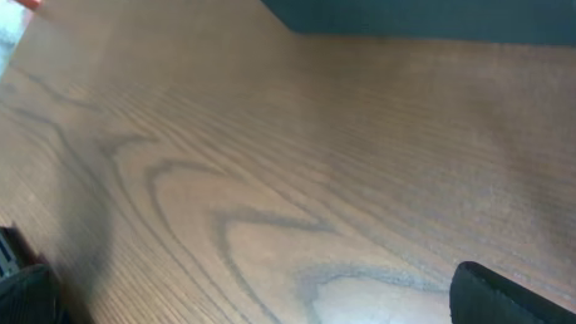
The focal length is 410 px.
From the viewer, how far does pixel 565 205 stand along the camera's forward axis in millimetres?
220

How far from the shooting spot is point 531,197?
22.9cm

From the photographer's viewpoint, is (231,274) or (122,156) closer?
(231,274)

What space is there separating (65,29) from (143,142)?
37.0 centimetres

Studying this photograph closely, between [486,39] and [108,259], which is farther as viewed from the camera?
[108,259]

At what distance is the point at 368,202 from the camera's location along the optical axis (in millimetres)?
275

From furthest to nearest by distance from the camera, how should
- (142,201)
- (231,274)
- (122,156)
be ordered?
(122,156) → (142,201) → (231,274)

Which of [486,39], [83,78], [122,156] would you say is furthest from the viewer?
[83,78]

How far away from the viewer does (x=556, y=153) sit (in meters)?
0.23

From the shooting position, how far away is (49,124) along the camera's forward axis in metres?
0.57

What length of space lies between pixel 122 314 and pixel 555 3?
0.39 m

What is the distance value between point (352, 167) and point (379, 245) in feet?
0.18

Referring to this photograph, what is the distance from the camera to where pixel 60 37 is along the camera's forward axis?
645 mm

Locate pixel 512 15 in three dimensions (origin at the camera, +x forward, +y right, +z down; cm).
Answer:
(22.5, 11.8, -7.8)

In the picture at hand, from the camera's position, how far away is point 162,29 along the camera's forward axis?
47.6cm

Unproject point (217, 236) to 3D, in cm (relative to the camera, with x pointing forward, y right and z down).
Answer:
(33.3, -5.8, 6.1)

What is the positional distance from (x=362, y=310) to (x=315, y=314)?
3.2 centimetres

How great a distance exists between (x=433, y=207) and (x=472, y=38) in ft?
0.35

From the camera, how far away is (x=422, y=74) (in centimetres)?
28.2

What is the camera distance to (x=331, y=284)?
27.1 cm

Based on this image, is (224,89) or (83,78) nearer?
(224,89)

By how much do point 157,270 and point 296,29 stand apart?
0.799ft

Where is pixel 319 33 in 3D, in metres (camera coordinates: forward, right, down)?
(0.337, 0.025, -0.106)
